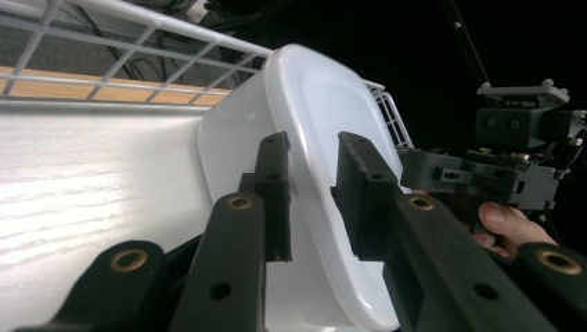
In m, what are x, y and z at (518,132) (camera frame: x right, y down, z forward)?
(0.161, -0.025, 0.213)

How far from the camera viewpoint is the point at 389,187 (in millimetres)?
81

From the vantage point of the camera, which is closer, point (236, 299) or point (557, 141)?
point (236, 299)

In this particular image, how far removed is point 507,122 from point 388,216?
195mm

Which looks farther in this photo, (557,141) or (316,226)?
(557,141)

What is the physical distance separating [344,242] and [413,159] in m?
0.08

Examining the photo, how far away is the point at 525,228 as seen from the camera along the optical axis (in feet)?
0.69

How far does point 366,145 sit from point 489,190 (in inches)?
5.15

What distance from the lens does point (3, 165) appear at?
18.0 centimetres

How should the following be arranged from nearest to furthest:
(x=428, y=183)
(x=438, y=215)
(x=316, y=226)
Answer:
(x=438, y=215)
(x=316, y=226)
(x=428, y=183)

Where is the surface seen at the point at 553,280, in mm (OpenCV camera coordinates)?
(47, 20, 54)

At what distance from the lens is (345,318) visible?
16.1 cm

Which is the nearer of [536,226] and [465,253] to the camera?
[465,253]

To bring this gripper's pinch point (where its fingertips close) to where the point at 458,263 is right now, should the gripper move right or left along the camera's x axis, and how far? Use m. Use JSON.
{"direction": "right", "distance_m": 0.025}

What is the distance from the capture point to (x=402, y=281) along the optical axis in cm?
7.3

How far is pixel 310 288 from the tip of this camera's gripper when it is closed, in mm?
91

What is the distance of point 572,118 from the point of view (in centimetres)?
20.2

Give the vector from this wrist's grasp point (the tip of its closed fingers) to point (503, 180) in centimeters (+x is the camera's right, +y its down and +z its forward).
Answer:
(12.3, 1.3, 7.4)

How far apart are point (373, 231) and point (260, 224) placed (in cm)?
3.6

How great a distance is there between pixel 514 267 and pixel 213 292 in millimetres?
59

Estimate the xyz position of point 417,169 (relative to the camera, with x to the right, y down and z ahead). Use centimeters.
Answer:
(7.7, 0.2, 18.7)

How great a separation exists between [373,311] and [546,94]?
0.20 m

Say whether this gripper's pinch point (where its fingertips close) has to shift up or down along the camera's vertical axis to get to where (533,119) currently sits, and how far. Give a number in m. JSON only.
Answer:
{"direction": "up", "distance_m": 0.028}

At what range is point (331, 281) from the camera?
15.6 cm

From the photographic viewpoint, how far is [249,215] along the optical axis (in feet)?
0.23

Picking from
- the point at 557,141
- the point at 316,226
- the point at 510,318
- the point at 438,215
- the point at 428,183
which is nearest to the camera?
the point at 510,318

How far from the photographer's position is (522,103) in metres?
0.22
